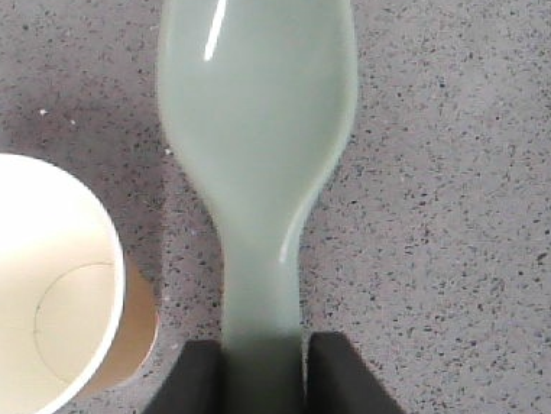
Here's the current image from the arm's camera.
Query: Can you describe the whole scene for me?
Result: Dark gripper fingers at the bottom edge hold the handle of a smooth, pale green utensil shaped like a spoon or spatula, which points toward the top of the view. On the left, partly cut off, is an empty-looking cup with a cream interior and a tan outside. The surface underneath is grey with dark speckles.
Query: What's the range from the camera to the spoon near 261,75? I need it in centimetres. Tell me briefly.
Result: Approximately 14.2 cm.
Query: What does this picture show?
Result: A pale green spoon-like utensil is held by dark gripper fingers above a speckled grey surface, with a cream-coloured cup beside it on the left.
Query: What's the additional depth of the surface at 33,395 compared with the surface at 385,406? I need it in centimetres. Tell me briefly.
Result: Around 18.5 cm deeper.
